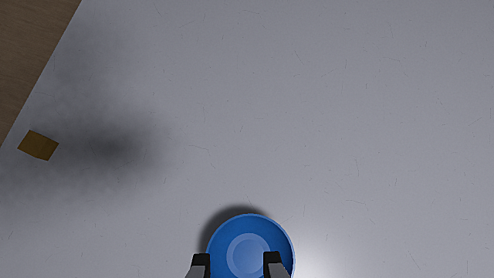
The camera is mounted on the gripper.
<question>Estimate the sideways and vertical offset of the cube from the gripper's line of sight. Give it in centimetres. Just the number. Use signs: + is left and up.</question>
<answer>[+27, +0]</answer>
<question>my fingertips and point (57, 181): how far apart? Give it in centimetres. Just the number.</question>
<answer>40</answer>
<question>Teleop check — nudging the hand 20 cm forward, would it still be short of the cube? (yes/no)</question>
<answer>Yes</answer>
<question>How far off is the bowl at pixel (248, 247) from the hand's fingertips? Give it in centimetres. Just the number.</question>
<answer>31</answer>
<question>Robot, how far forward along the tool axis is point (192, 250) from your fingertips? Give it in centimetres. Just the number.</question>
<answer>27</answer>
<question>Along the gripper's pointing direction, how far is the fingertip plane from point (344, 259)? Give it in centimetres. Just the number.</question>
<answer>27</answer>
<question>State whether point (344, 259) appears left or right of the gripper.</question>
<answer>right</answer>
